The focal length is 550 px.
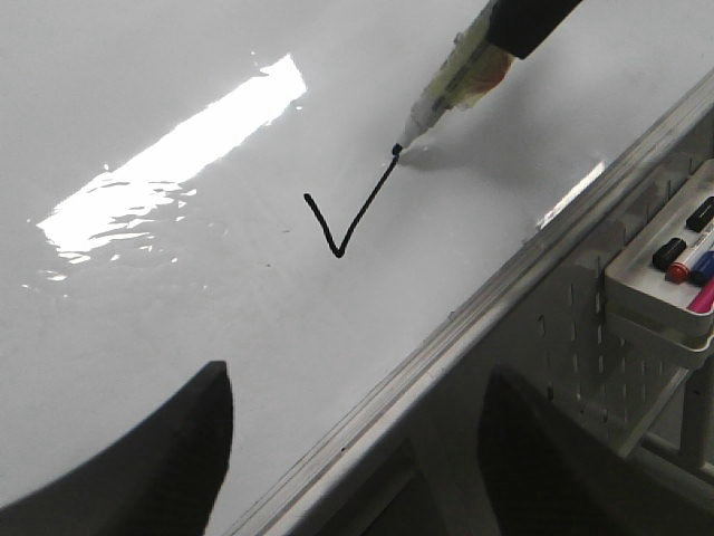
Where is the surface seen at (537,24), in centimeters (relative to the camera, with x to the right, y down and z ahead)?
(7.8, -9.6, 23.9)

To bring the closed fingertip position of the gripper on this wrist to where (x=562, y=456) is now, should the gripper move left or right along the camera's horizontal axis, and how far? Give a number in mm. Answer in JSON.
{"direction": "right", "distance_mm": 30}

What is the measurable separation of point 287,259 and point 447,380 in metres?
0.09

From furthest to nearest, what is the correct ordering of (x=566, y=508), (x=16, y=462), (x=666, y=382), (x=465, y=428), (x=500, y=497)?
1. (x=666, y=382)
2. (x=465, y=428)
3. (x=16, y=462)
4. (x=500, y=497)
5. (x=566, y=508)

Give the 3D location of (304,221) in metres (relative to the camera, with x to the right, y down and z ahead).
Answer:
(-0.026, -0.012, 0.267)

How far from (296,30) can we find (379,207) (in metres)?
0.11

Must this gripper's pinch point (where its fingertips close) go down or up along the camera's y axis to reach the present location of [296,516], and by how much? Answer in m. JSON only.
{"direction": "down", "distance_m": 0.077}

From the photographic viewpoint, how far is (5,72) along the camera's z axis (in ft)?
0.82

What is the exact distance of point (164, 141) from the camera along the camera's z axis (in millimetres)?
261

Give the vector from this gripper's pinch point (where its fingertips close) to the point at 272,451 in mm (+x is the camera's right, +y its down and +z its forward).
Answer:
(-35, 53, 116)

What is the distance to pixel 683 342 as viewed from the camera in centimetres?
46.0

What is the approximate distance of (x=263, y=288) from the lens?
252 mm

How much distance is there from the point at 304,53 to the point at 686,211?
41.7cm

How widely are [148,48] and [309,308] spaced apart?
0.15 m

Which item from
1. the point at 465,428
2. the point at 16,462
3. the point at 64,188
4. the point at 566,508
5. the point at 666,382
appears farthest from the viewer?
the point at 666,382

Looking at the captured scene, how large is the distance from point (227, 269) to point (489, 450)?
0.17 meters

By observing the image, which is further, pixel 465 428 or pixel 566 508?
pixel 465 428

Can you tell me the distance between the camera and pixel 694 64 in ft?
1.24

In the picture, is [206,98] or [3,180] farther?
[206,98]

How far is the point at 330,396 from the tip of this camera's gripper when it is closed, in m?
0.13

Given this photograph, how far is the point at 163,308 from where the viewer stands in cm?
23.7

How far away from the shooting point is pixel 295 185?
27.1 cm

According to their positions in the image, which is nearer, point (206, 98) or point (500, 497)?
point (500, 497)

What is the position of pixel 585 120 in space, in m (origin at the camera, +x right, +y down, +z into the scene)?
(0.138, -0.076, 0.336)

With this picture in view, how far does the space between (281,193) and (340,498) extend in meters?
0.14

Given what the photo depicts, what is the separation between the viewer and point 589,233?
30.5 cm

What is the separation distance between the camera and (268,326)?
9.71 inches
